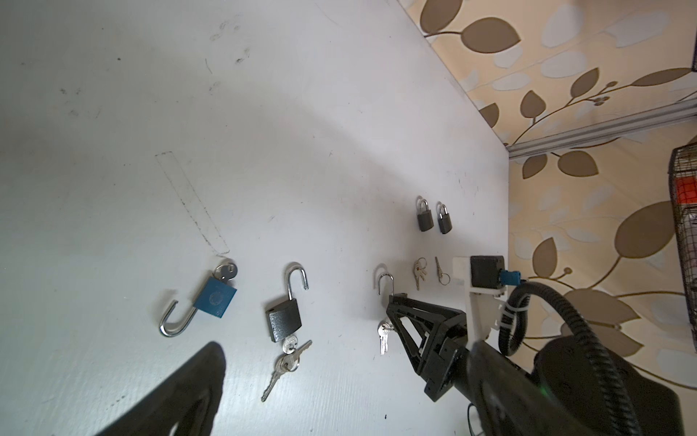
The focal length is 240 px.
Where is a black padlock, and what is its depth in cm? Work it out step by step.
Position in the image: (424, 217)
Opposite edges: (420, 199), (427, 230)
Apparent span = √((427 − 420)² + (230 − 199)²) = 32 px
Real span ≈ 5.3 cm
Distance from the camera = focal length × real span ÷ apparent span = 240 × 5.3 ÷ 32 = 39.8 cm
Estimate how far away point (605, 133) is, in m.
0.655
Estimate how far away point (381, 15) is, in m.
0.393
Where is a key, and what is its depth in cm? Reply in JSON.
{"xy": [279, 370], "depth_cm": 24.1}
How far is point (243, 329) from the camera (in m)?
0.223
